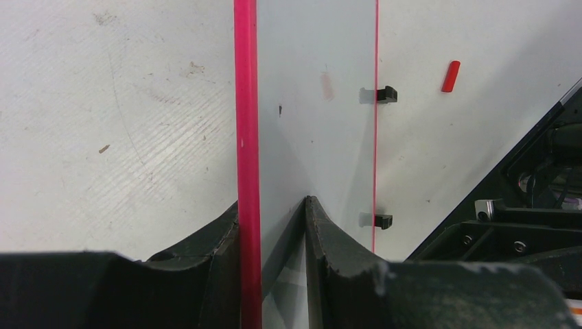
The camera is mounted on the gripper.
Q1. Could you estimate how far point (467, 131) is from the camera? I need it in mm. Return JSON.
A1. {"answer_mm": 399}

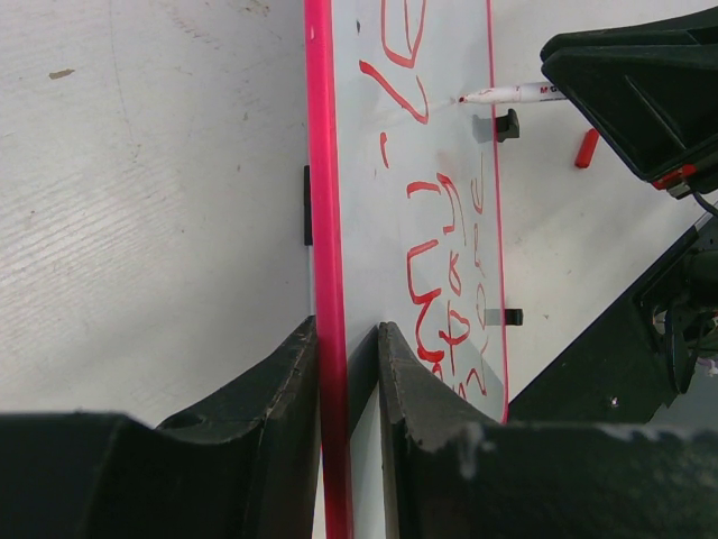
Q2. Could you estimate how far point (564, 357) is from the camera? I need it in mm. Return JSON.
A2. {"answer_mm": 431}

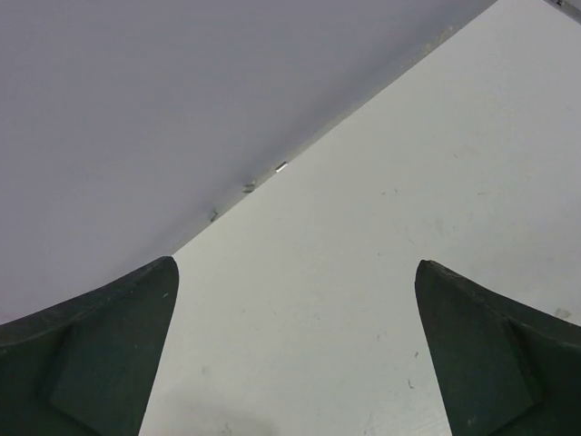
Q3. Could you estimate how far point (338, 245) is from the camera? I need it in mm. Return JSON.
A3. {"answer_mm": 504}

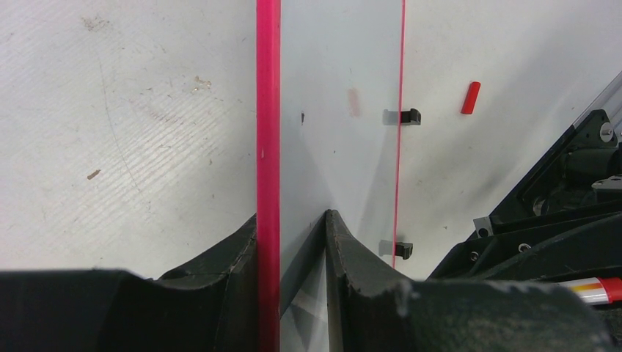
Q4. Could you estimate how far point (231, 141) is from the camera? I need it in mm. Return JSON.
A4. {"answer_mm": 312}

